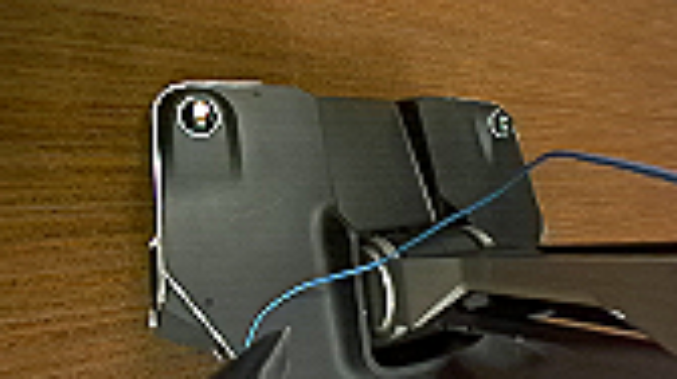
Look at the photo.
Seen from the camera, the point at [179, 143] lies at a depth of 458mm.
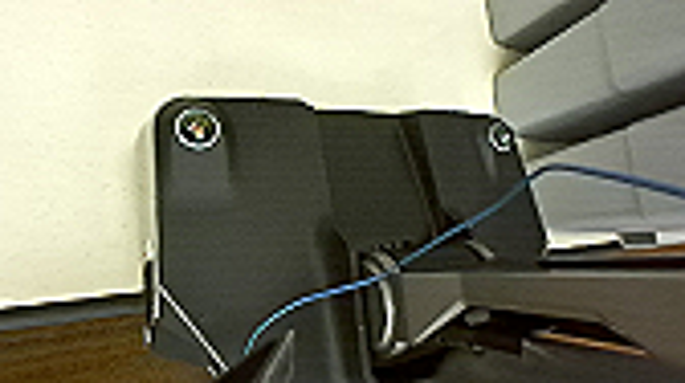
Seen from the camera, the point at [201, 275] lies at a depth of 432mm.
